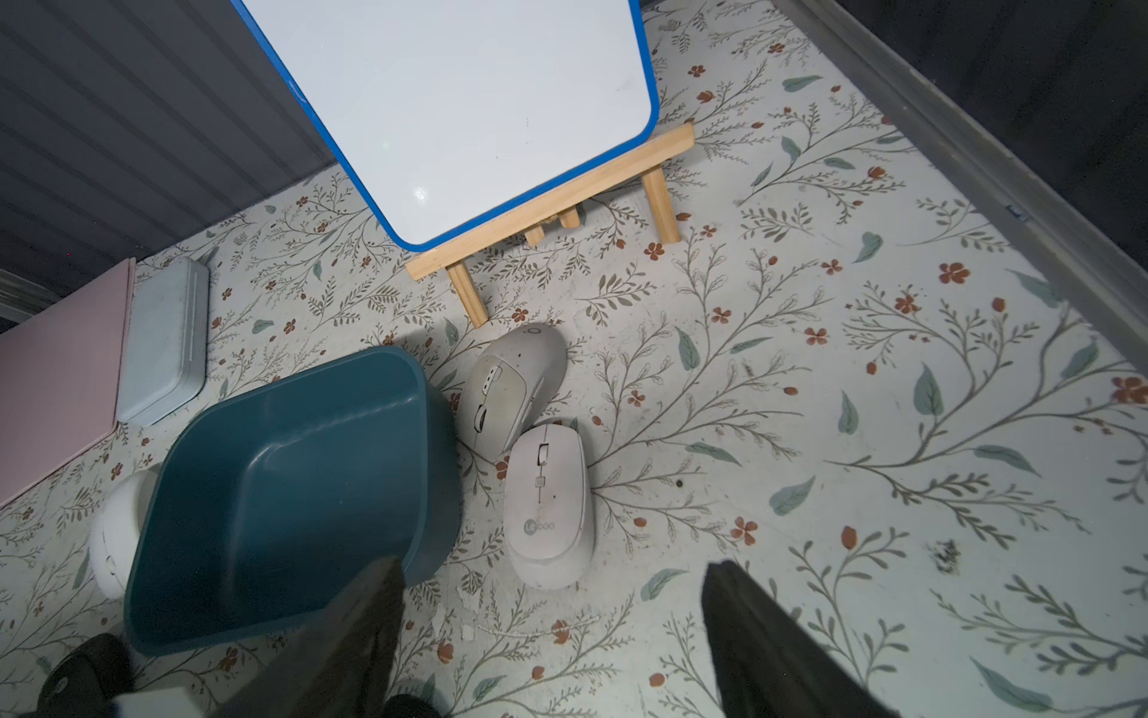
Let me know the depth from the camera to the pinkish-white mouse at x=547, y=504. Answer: Approximately 25.9cm.
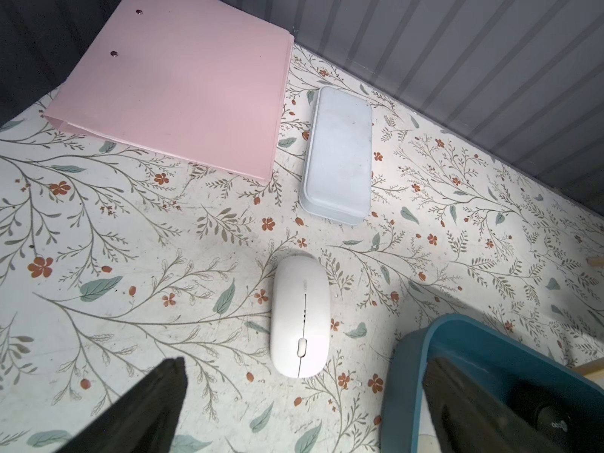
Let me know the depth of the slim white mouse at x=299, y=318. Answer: Approximately 24.0cm.
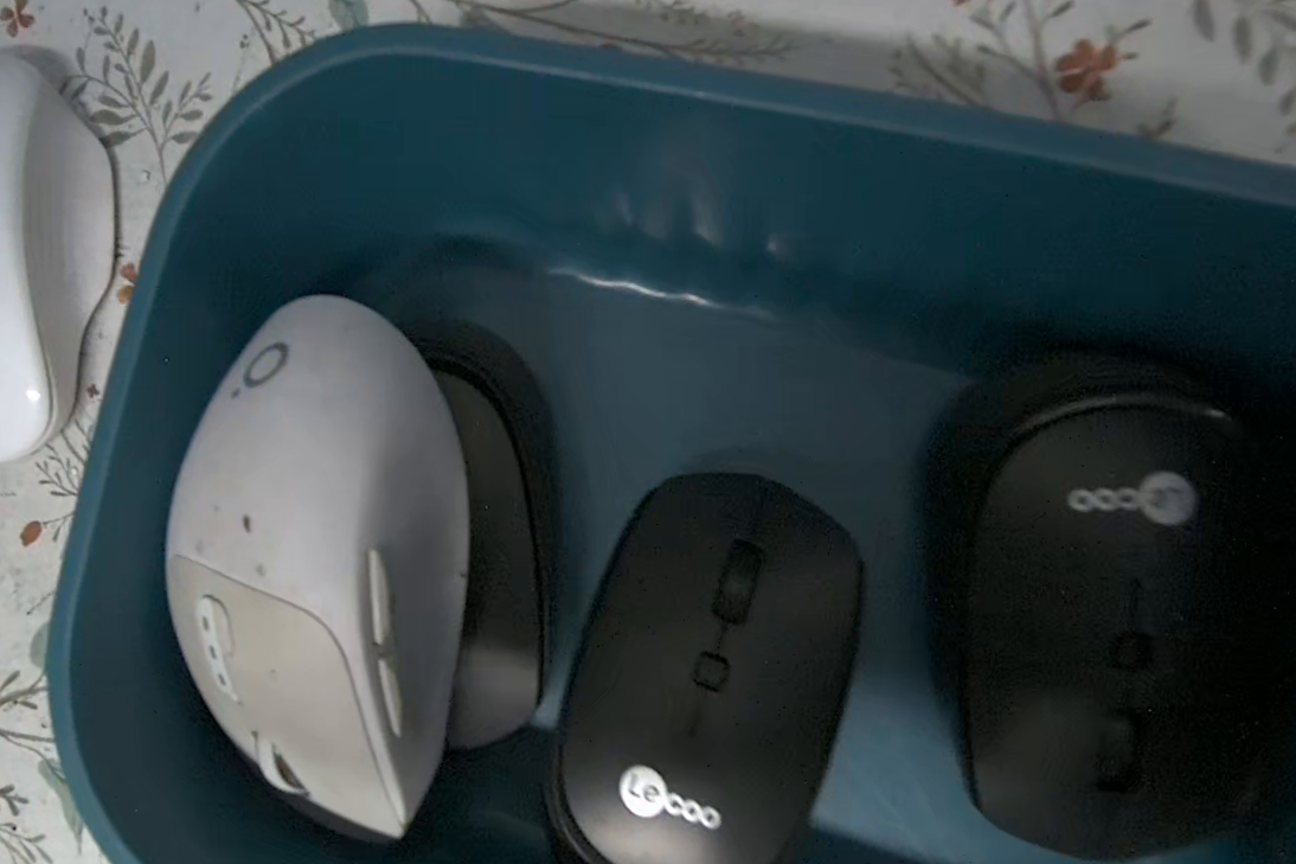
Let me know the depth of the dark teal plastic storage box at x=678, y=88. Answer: Approximately 13.4cm.
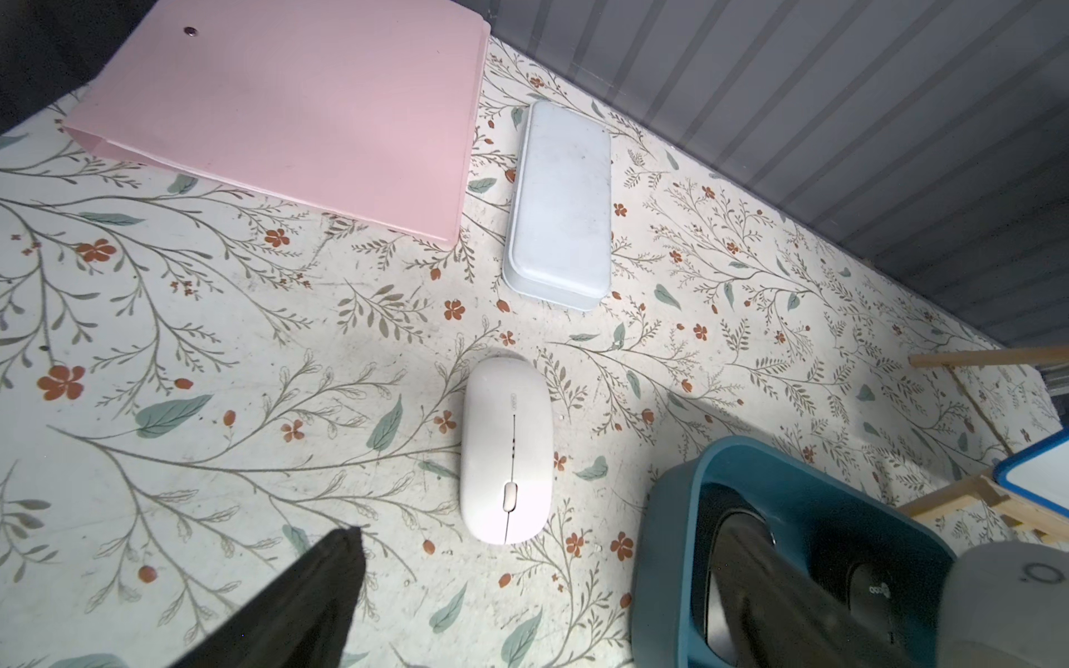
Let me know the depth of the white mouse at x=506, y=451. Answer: Approximately 22.7cm.
